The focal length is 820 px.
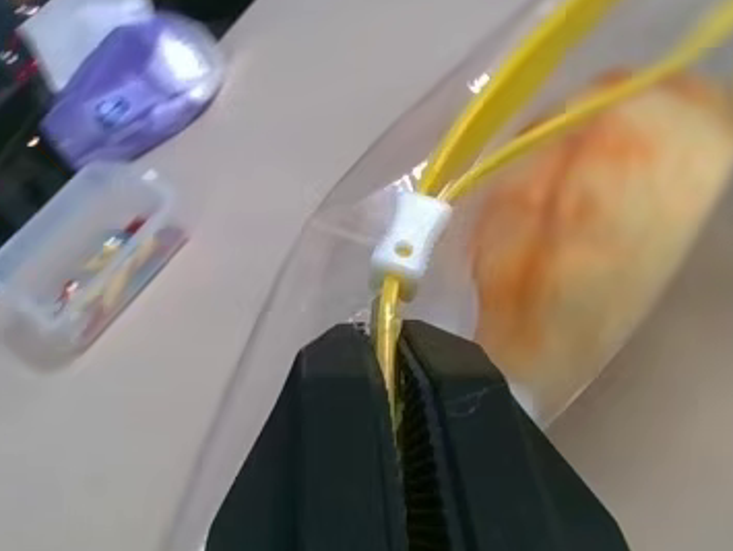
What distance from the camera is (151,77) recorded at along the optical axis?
61.0 cm

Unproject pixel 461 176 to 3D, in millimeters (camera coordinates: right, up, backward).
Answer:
(13, 13, -114)

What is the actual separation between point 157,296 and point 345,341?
1.173 feet

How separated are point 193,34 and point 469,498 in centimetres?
63.2

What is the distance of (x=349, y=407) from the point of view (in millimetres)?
76

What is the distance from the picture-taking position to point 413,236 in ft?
0.33

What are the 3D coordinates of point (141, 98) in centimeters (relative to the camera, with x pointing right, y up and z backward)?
(-17.1, 13.5, -61.2)

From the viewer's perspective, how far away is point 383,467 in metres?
0.07

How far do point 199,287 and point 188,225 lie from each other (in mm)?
76

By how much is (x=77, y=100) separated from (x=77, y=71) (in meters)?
0.03

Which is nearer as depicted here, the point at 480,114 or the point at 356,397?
the point at 356,397

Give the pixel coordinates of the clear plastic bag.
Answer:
[614,199]

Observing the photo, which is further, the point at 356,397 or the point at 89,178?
the point at 89,178

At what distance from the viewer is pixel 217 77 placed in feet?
2.11

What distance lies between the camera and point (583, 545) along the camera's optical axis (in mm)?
65

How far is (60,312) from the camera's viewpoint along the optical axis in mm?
432

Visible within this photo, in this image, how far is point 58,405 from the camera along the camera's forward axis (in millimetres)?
401

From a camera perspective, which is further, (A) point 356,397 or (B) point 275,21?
(B) point 275,21
